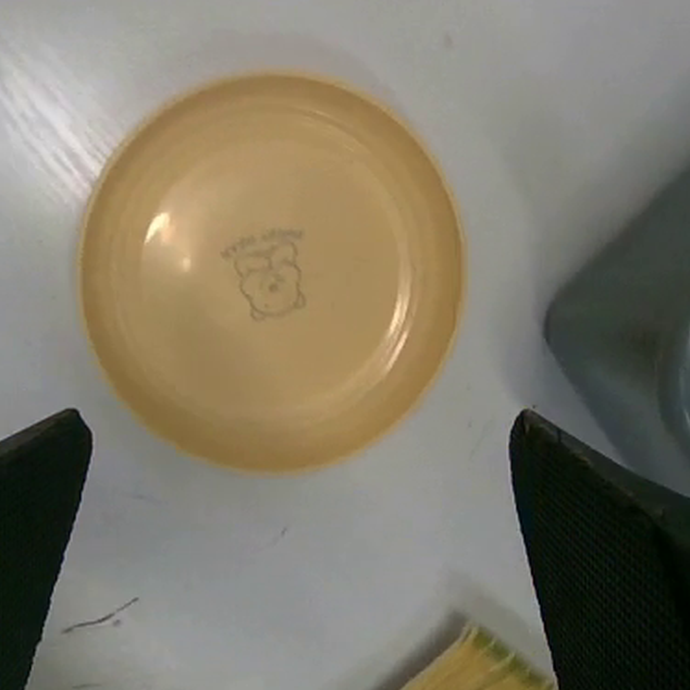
Would a 10 centimeters advance of the gripper push its fingertips past the spot where they're even with the yellow-orange plate at (272, 243)?
a: No
b: Yes
-> a
What's the sideways direction that gets the gripper in line with the yellow-orange plate at (272, 243)?
a: left
b: right
-> a
